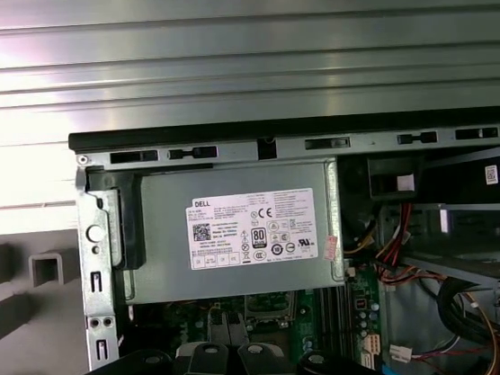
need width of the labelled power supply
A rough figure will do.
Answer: 9 centimeters.
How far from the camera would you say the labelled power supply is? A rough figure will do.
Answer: 21 centimeters.
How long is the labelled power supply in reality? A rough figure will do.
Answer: 14 centimeters.
